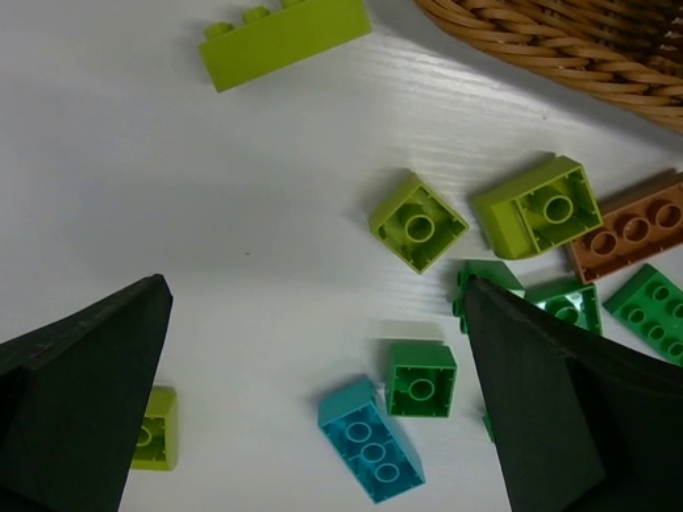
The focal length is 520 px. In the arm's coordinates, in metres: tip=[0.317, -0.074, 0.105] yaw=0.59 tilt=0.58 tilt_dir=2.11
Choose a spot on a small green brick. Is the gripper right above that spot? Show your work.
Small green brick: at (413, 223)
Where the gripper would land: (314, 202)
Gap right in the picture ~ 0.045 m
Gap up in the picture ~ -0.008 m
Picture right, in the arm's axes = (cos(yaw), sin(yaw)) = (cos(0.59), sin(0.59)) = (0.831, 0.556)
Picture up, in the arm's axes = (-sin(yaw), cos(yaw)) = (-0.556, 0.831)
Move = gap right * picture right + gap up * picture up = 0.045 * (0.831, 0.556) + (-0.008) * (-0.556, 0.831) = (0.042, 0.018) m
Goal = tip + move = (0.317, -0.074) + (0.042, 0.018) = (0.359, -0.056) m
Distance to move = sqrt(0.042**2 + 0.018**2) = 0.046 m
Lined up (within 0.02 m)? 0.046 >= 0.02, so no
